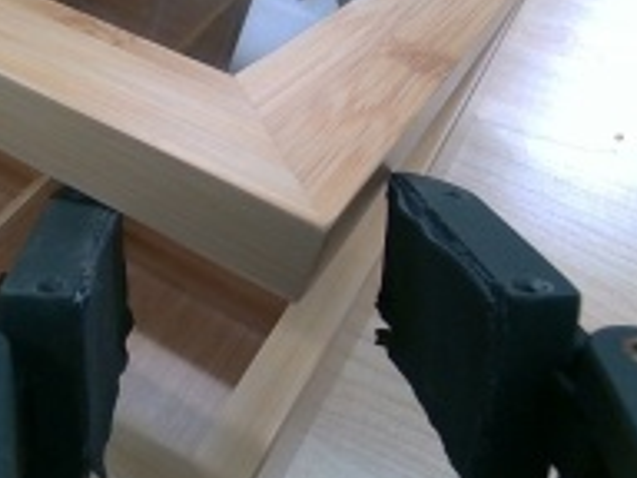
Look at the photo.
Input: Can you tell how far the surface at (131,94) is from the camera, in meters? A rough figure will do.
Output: I'd say 0.08 meters.
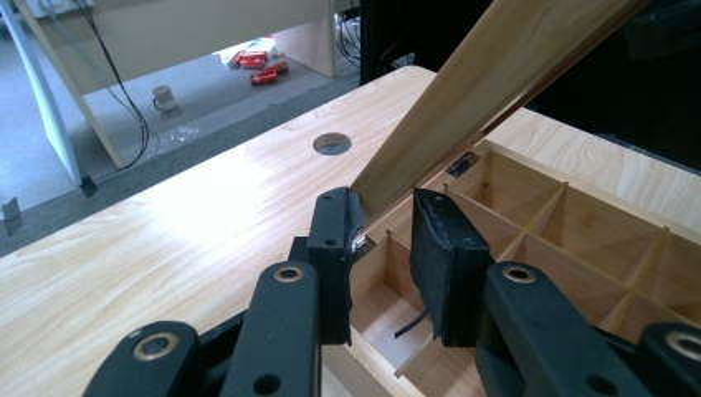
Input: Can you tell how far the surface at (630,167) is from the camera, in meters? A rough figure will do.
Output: I'd say 0.41 meters.
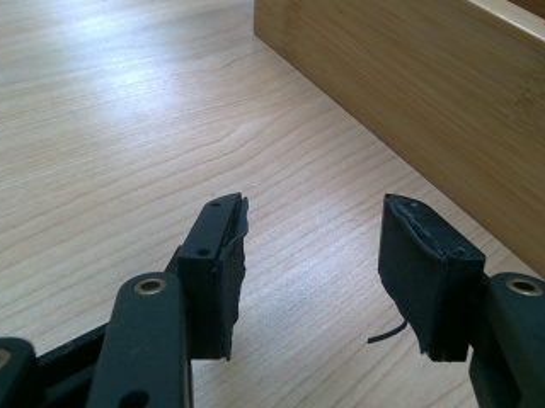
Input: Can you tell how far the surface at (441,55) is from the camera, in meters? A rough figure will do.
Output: I'd say 0.14 meters.
